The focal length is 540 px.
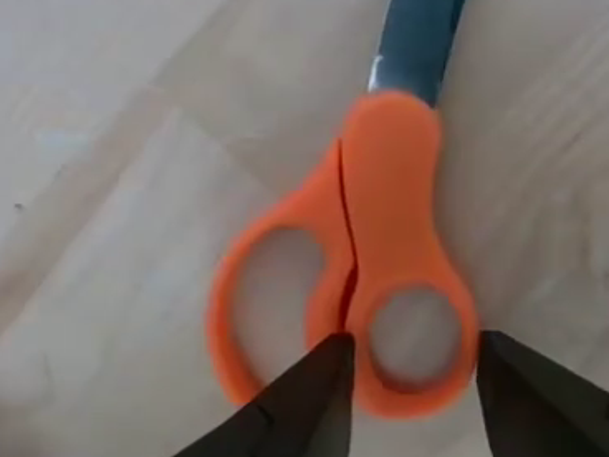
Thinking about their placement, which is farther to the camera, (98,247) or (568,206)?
(98,247)

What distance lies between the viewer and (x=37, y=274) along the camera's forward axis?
0.13m

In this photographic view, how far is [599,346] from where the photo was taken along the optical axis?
0.361 ft

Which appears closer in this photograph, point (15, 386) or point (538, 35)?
point (538, 35)

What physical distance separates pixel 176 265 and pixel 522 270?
77 millimetres

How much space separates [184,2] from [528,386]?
0.09 metres

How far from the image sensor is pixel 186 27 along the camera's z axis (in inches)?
4.31

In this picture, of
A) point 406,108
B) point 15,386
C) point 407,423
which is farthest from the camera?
point 15,386

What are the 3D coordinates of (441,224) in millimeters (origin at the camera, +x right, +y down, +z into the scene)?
(29, -1, 110)

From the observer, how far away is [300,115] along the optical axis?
4.32 inches

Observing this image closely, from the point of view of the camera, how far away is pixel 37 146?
0.12 meters

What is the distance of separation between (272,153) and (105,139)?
37 mm

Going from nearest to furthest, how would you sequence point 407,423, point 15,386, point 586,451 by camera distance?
point 586,451, point 407,423, point 15,386

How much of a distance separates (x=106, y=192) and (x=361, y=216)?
0.06 meters

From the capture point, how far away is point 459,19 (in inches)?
3.72

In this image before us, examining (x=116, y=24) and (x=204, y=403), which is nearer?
(x=116, y=24)

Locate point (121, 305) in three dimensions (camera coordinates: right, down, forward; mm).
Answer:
(-43, 18, 132)

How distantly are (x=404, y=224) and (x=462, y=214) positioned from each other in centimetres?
1.6

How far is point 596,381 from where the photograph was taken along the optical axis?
113 millimetres

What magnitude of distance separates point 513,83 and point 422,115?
21mm

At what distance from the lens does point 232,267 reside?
0.12m

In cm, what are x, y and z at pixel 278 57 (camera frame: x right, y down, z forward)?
(-0.5, -3.3, 10.7)

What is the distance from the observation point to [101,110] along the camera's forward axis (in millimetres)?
118
